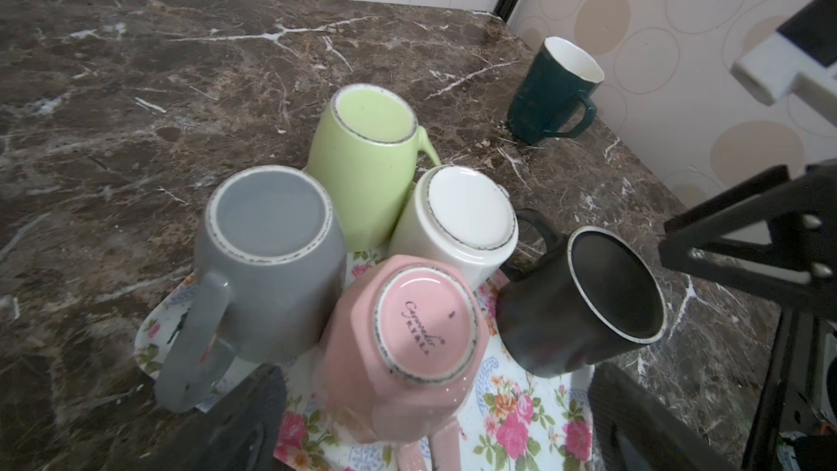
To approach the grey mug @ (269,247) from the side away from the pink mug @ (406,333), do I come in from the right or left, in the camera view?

left

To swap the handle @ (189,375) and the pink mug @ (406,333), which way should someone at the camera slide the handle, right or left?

right

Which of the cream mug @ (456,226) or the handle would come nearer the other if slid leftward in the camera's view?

the cream mug

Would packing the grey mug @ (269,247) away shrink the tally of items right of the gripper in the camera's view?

no

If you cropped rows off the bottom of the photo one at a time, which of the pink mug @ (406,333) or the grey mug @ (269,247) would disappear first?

the pink mug

